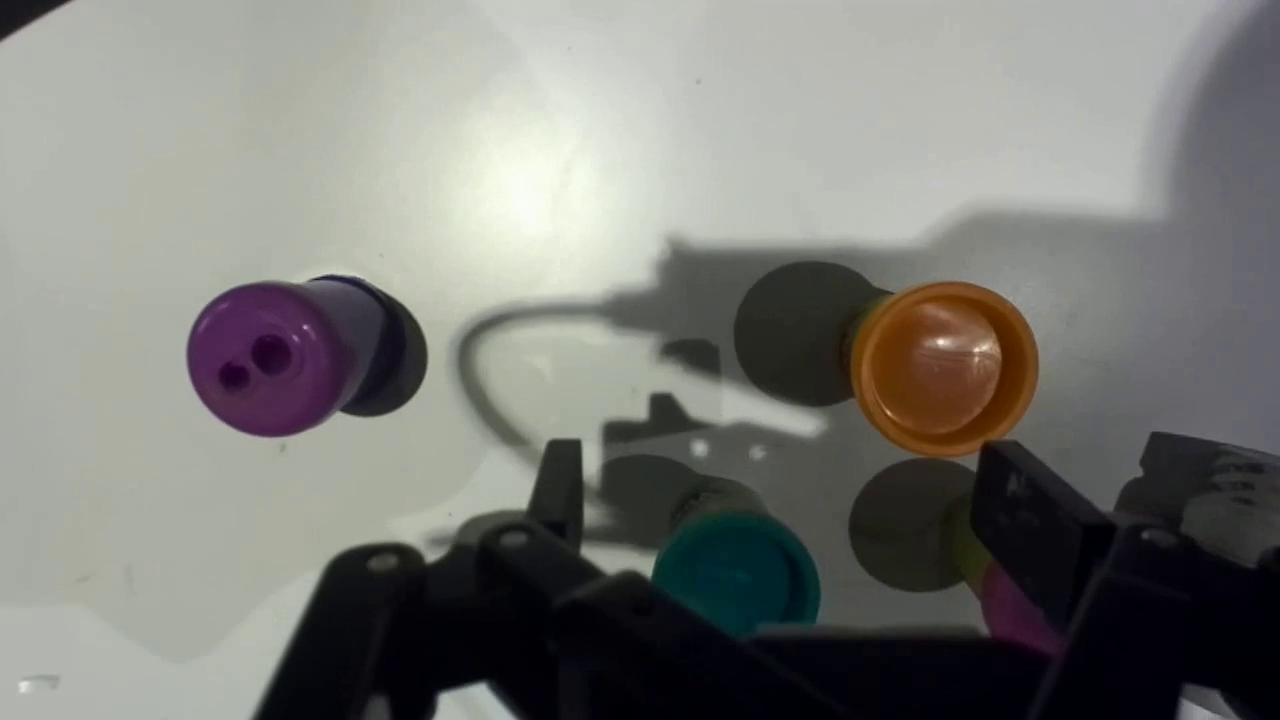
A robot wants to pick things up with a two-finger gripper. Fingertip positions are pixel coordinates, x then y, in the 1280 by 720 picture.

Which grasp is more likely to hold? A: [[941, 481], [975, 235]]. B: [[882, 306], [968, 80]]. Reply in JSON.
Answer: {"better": "A", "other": "finger_hits_object"}

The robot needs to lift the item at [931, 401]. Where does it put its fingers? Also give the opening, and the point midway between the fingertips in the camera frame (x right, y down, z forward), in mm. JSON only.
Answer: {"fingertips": [[862, 457], [956, 249]], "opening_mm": 72, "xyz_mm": [84, -3, 233]}

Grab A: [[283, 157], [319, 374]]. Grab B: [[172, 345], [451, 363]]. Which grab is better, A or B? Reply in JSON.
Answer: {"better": "B", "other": "finger_hits_object"}

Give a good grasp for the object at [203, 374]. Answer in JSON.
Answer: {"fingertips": [[275, 248], [346, 447]]}

